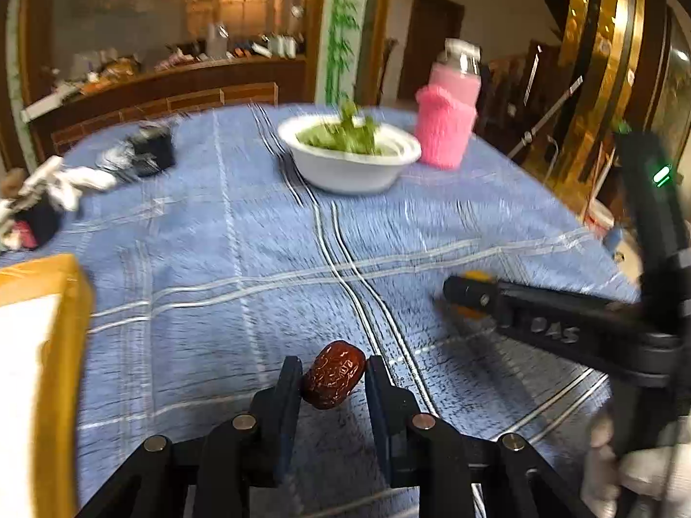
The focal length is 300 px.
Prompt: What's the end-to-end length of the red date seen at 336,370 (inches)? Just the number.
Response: 1.2

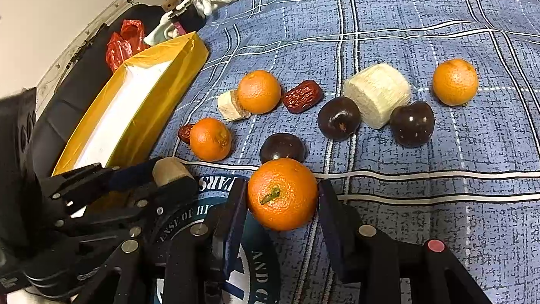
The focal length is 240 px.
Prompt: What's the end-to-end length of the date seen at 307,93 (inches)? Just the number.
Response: 1.1

